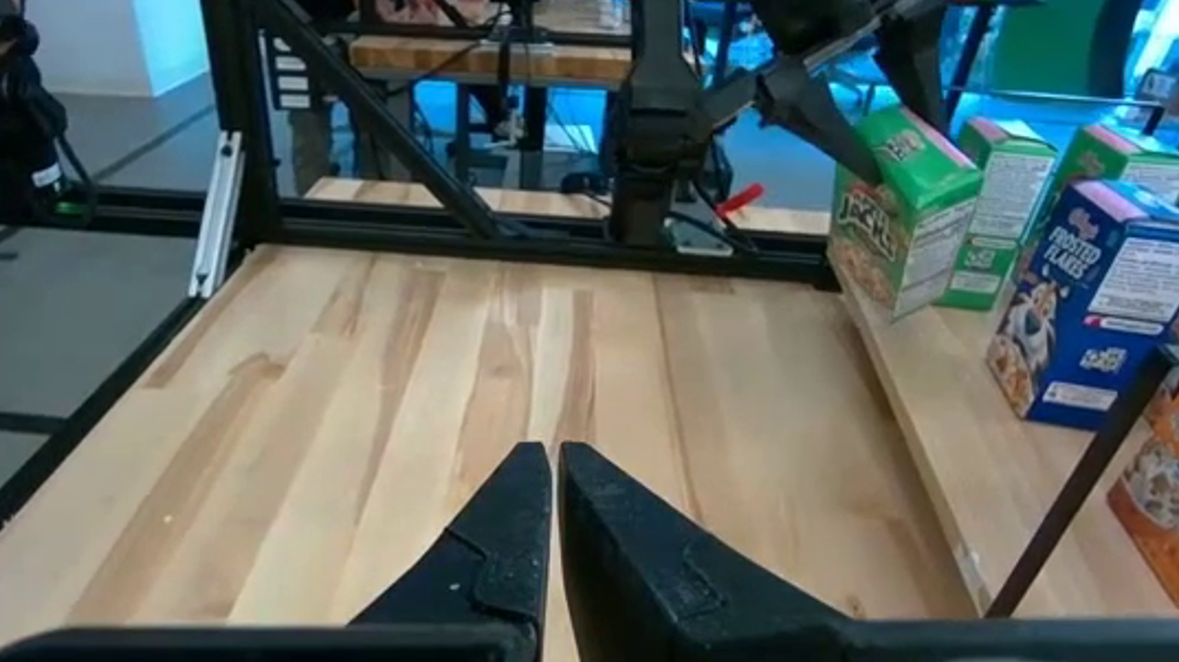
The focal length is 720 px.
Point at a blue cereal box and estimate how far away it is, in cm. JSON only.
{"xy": [1109, 282], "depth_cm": 36.3}
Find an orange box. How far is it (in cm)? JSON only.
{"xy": [1158, 487], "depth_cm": 33.0}
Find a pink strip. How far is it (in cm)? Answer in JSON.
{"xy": [933, 135], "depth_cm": 39.8}
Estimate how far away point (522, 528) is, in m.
0.076
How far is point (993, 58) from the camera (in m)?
3.659
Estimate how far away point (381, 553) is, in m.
0.375
